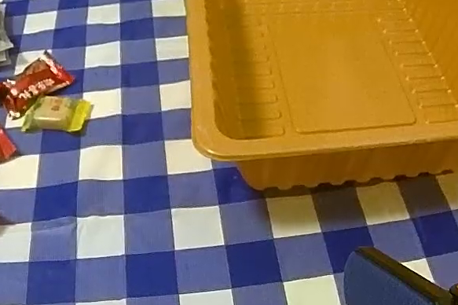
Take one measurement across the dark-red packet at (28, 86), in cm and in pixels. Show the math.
Physical size ≈ 5.0 cm
Opposite edges: (4, 102), (60, 66)
Size in the image = sqrt((60 - 4)^2 + (102 - 66)^2) = 67 px
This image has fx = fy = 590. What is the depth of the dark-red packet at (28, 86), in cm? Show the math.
Depth = focal length * physical size / size in the image = 590 * 5.0 / 67 = 44.0 cm
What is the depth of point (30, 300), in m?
0.306
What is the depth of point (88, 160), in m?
0.379
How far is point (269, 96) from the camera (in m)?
0.406
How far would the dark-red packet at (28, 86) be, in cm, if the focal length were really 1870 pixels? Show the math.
Depth = focal length * physical size / size in the image = 1870 * 5.0 / 67 = 139.6 cm
